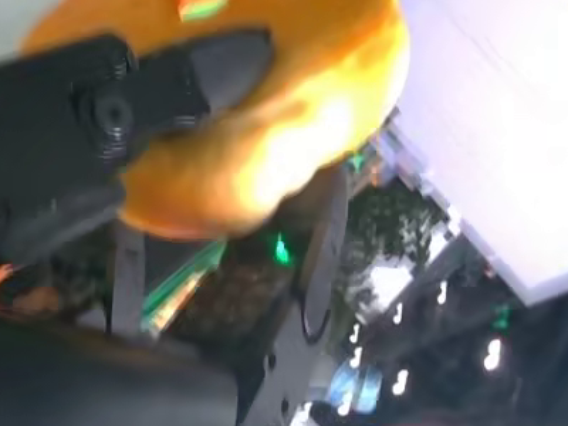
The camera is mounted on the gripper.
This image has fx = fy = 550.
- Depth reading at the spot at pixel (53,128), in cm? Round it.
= 7
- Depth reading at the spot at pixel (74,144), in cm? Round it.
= 8
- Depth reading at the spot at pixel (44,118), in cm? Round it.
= 7
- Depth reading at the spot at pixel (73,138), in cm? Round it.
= 8
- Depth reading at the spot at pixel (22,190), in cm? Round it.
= 7
